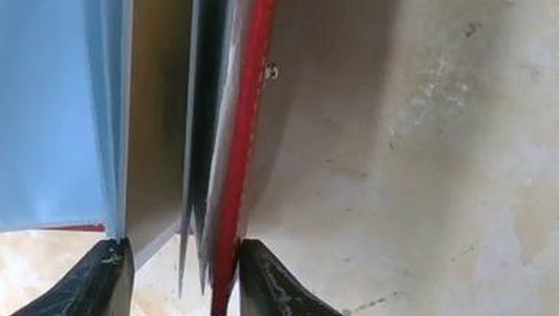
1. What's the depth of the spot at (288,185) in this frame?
Approx. 0.188 meters.
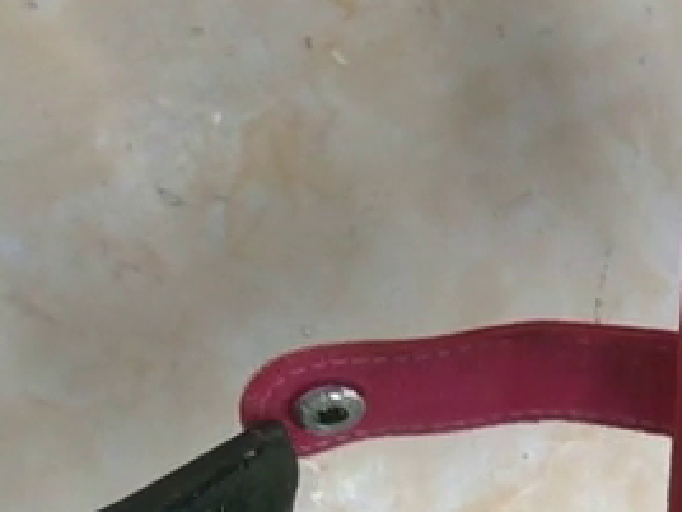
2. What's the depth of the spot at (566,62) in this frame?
Approx. 0.330 meters.
